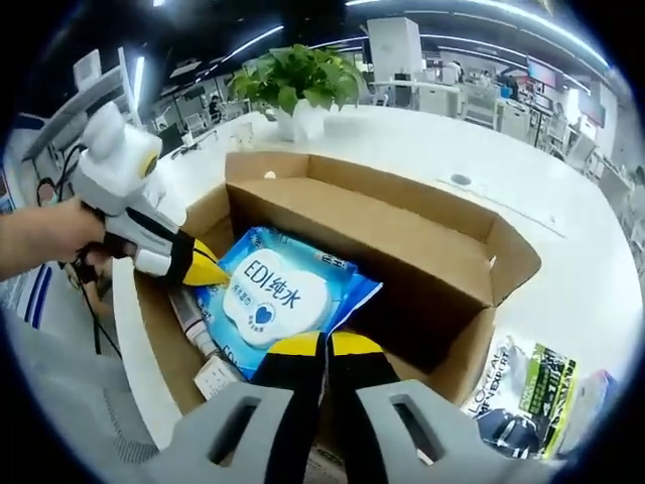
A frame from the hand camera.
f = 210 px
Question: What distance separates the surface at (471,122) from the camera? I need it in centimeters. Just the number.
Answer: 195.7

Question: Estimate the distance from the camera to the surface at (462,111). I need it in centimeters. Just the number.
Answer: 199.0

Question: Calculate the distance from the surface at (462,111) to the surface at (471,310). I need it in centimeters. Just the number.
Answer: 310.3

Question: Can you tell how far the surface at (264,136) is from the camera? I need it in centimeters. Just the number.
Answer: 71.4

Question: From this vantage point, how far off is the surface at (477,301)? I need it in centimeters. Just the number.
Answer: 9.3

